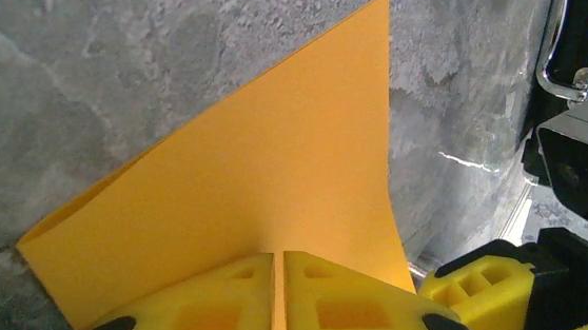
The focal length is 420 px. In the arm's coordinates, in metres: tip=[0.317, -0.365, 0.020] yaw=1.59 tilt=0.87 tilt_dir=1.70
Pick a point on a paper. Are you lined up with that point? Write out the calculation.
Paper: at (278, 170)
Where the gripper would land if it went straight down: (261, 265)
Error right in the image ≈ 0.004 m
Error up in the image ≈ 0.024 m
Image right, in the arm's axes = (cos(yaw), sin(yaw)) = (cos(1.59), sin(1.59)) = (-0.019, 1.000)
Image up, in the arm's axes = (-sin(yaw), cos(yaw)) = (-1.000, -0.019)
Move = error right * image right + error up * image up = 0.004 * (-0.019, 1.000) + 0.024 * (-1.000, -0.019) = (-0.024, 0.004) m
Target = tip + move = (0.317, -0.365) + (-0.024, 0.004) = (0.293, -0.361) m
Length of the move = sqrt((-0.024)^2 + 0.004^2) = 0.024 m
Lined up (within 0.02 m)? 0.024 >= 0.02, so no
